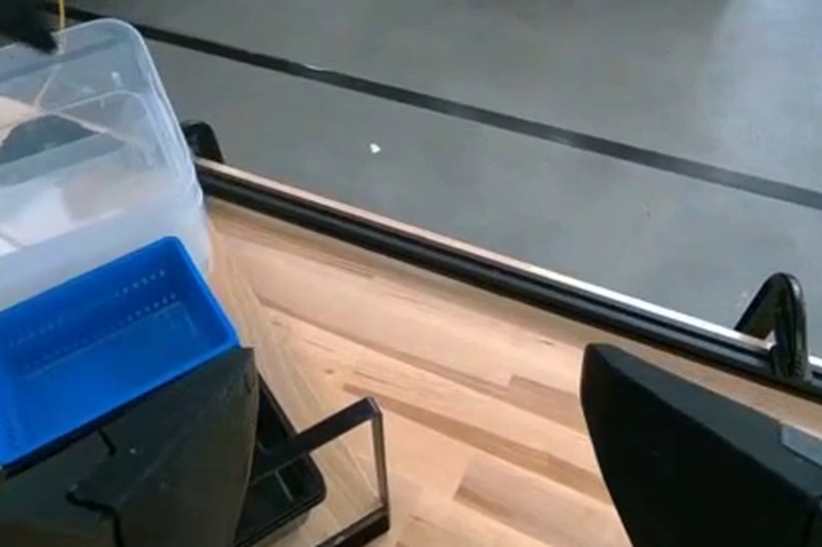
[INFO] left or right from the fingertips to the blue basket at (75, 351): left
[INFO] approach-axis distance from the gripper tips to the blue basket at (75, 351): 338 millimeters
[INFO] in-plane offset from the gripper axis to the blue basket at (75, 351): 231 millimeters to the left, then 180 millimeters down
